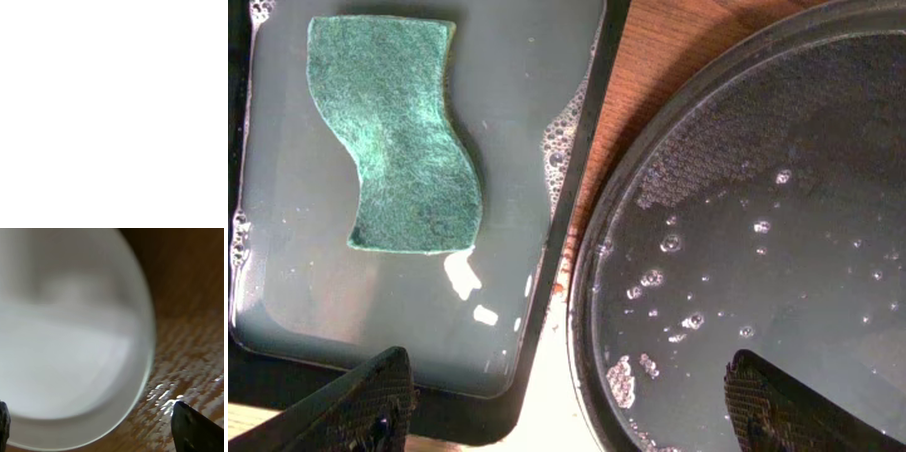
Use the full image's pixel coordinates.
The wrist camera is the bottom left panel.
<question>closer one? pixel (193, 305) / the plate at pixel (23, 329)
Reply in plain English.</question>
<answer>It's pixel (193, 305).</answer>
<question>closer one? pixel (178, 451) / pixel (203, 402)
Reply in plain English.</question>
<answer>It's pixel (178, 451).</answer>
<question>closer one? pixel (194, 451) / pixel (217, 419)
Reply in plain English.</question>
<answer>It's pixel (194, 451).</answer>
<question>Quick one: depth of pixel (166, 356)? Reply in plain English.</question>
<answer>About 151 millimetres.</answer>
